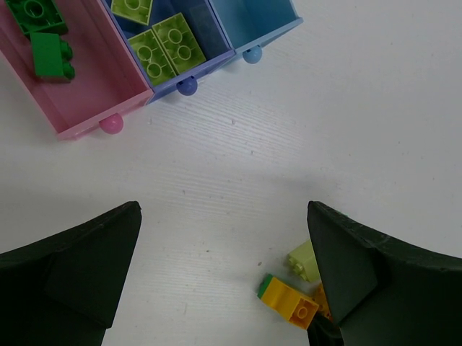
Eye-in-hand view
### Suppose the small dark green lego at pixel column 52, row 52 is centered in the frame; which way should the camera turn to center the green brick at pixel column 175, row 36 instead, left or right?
right

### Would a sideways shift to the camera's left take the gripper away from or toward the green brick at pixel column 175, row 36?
toward

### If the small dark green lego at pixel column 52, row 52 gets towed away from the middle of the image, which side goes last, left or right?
right

